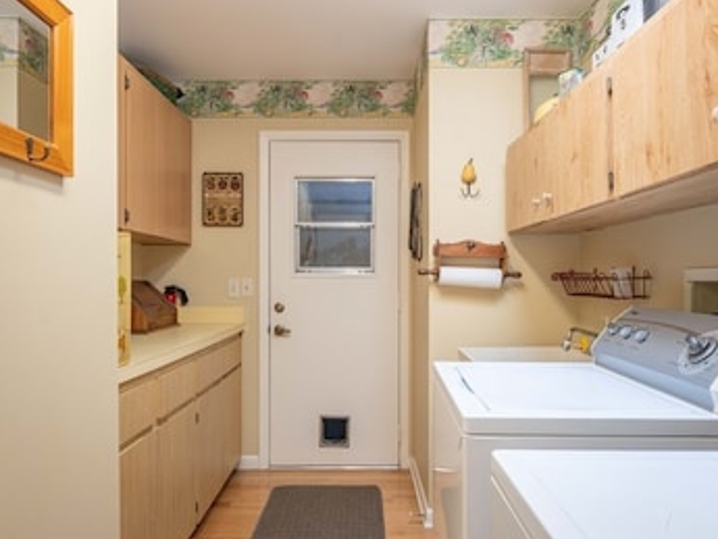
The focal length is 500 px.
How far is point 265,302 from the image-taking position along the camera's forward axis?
3.14m

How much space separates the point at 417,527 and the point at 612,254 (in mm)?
1542

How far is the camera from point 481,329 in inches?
92.8

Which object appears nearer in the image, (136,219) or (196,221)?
(136,219)

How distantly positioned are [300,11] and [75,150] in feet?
4.85

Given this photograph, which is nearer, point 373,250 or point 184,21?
point 184,21

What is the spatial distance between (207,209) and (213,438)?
138 centimetres

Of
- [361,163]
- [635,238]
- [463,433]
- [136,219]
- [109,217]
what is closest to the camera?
[463,433]

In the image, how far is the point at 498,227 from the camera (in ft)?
7.72

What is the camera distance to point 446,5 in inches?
87.3

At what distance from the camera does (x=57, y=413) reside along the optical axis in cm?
108

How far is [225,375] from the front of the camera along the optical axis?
2.83 metres

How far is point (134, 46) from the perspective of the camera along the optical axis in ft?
8.78

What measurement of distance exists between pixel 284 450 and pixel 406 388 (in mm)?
863

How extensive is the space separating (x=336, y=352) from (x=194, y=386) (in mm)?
1051

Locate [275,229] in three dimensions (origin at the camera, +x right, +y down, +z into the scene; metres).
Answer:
(-0.51, -0.25, 3.15)

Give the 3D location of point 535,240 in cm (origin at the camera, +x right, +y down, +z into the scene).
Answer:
(85, -14, 236)

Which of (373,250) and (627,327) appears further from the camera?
(373,250)

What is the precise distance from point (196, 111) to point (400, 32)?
1412mm

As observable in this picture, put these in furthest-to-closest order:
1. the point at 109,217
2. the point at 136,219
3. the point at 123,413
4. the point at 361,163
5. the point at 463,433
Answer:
the point at 361,163, the point at 136,219, the point at 123,413, the point at 109,217, the point at 463,433

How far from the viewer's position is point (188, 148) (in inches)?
121

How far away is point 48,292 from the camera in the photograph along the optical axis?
1.05 m

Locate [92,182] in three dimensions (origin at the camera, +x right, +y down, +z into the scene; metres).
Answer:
(-0.63, -0.21, 1.22)
